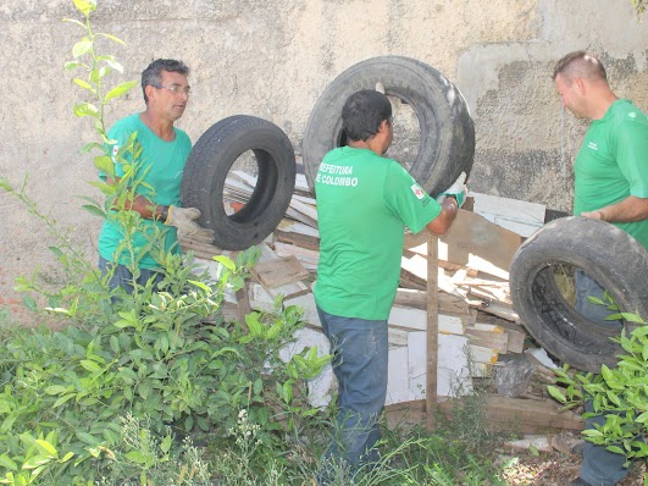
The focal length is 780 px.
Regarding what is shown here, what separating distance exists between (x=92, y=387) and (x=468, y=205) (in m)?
2.99

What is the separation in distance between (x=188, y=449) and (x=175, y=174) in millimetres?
1820

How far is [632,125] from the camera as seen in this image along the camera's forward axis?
3.65 m

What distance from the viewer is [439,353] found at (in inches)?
188

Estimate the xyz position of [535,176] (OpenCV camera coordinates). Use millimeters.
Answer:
(1617, -510, 5941)

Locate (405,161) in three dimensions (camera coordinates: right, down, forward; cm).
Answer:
(65, -64, 613)

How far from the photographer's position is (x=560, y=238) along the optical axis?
3594mm

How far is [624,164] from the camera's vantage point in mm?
3652

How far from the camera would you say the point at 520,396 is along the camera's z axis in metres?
4.70

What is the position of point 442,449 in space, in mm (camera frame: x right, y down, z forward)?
(668, 1168, 4377)

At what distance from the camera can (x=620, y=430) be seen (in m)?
2.96

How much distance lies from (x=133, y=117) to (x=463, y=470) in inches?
106

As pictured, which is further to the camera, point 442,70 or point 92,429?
point 442,70

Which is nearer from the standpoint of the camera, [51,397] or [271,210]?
[51,397]

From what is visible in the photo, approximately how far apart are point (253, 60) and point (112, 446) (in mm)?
3857

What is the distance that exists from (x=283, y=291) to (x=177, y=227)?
90 cm

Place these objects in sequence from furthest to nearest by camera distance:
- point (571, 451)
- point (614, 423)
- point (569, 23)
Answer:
1. point (569, 23)
2. point (571, 451)
3. point (614, 423)

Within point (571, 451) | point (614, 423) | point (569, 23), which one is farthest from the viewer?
point (569, 23)

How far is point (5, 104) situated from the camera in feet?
21.2

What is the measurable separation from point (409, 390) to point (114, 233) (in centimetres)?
199

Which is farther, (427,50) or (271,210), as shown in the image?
(427,50)

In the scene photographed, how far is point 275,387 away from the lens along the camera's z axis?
147 inches

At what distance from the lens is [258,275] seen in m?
4.88
